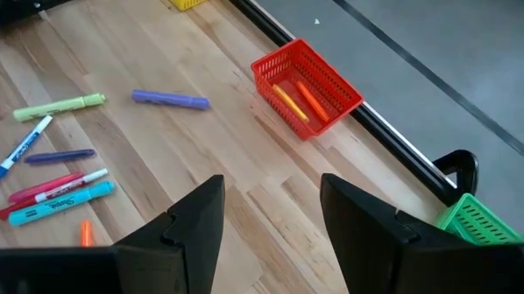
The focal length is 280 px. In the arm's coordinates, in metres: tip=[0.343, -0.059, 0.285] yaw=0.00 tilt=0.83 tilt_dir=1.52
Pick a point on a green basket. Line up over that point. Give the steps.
Green basket: at (466, 220)
Going straight down, the gripper lands at: (245, 253)
Offset right in the picture ≈ 0.316 m
Offset up in the picture ≈ 0.044 m
Picture right, in the arm's axes = (cos(yaw), sin(yaw)) = (cos(0.00), sin(0.00)) = (1.000, 0.000)
Picture up, in the arm's axes = (-sin(yaw), cos(yaw)) = (0.000, 1.000)
Move = offset right · picture right + offset up · picture up = 0.316 · (1.000, 0.000) + 0.044 · (0.000, 1.000) = (0.316, 0.044) m
Target = tip + move = (0.343, -0.059) + (0.316, 0.044) = (0.659, -0.015) m
Length of the move = √(0.316² + 0.044²) = 0.319 m
Lined up before the move (within 0.02 m)? 0.319 ≥ 0.02, so no
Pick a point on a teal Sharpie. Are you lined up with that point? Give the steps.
Teal Sharpie: at (53, 206)
Going straight down, the gripper lands at: (245, 253)
Offset right in the picture ≈ -0.247 m
Offset up in the picture ≈ 0.052 m
Picture right, in the arm's axes = (cos(yaw), sin(yaw)) = (cos(0.00), sin(0.00)) = (1.000, 0.000)
Picture up, in the arm's axes = (-sin(yaw), cos(yaw)) = (0.000, 1.000)
Move = offset right · picture right + offset up · picture up = -0.247 · (1.000, 0.000) + 0.052 · (0.000, 1.000) = (-0.247, 0.052) m
Target = tip + move = (0.343, -0.059) + (-0.247, 0.052) = (0.096, -0.007) m
Length of the move = √((-0.247)² + 0.052²) = 0.252 m
Lined up (within 0.02 m)? 0.252 ≥ 0.02, so no
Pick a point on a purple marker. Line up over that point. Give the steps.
Purple marker: at (143, 96)
Going straight down, the gripper lands at: (245, 253)
Offset right in the picture ≈ -0.163 m
Offset up in the picture ≈ 0.227 m
Picture right, in the arm's axes = (cos(yaw), sin(yaw)) = (cos(0.00), sin(0.00)) = (1.000, 0.000)
Picture up, in the arm's axes = (-sin(yaw), cos(yaw)) = (0.000, 1.000)
Move = offset right · picture right + offset up · picture up = -0.163 · (1.000, 0.000) + 0.227 · (0.000, 1.000) = (-0.163, 0.227) m
Target = tip + move = (0.343, -0.059) + (-0.163, 0.227) = (0.180, 0.168) m
Length of the move = √((-0.163)² + 0.227²) = 0.279 m
Lined up before the move (within 0.02 m)? 0.279 ≥ 0.02, so no
